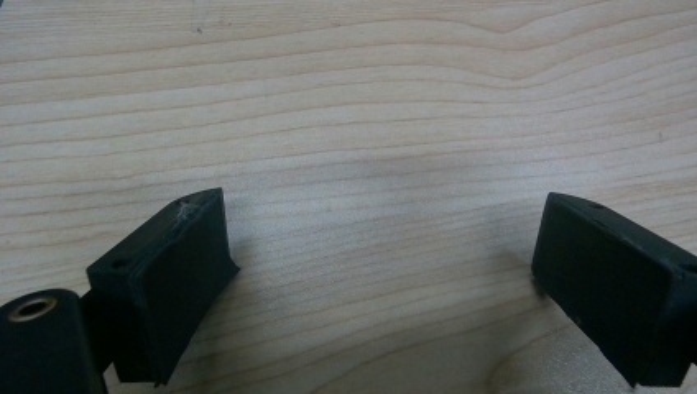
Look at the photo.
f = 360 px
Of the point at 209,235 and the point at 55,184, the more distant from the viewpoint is the point at 55,184.
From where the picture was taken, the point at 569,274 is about 0.076 metres away.
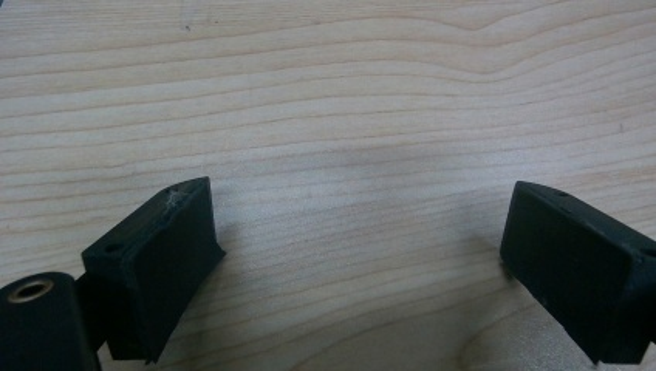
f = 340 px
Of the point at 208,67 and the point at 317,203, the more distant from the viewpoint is the point at 208,67.
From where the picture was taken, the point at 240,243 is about 0.100 metres away.
